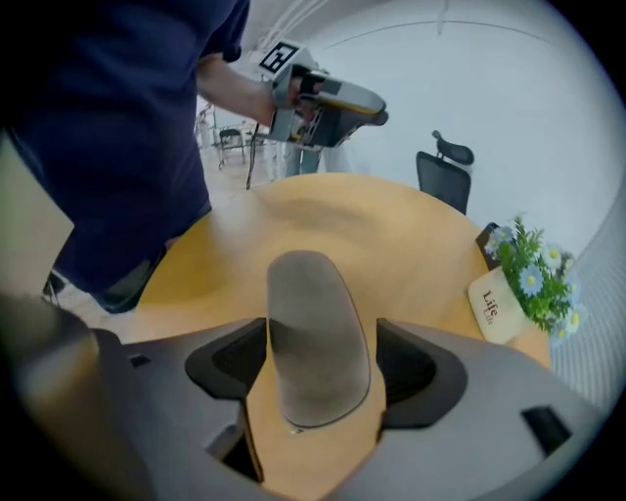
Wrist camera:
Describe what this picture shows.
A gripper reaches toward a grey, rounded object on a round wooden table, with a person holding another gripper device and a pot of flowers nearby.
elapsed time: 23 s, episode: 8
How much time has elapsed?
The elapsed time is 23 seconds.
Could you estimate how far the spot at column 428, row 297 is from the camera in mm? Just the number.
190
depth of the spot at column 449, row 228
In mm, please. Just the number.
351
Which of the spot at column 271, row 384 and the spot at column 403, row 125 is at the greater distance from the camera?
spot at column 403, row 125
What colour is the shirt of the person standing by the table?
Dark blue
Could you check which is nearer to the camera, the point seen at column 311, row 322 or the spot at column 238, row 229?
point seen at column 311, row 322
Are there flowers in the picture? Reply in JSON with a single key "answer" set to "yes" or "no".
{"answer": "yes"}
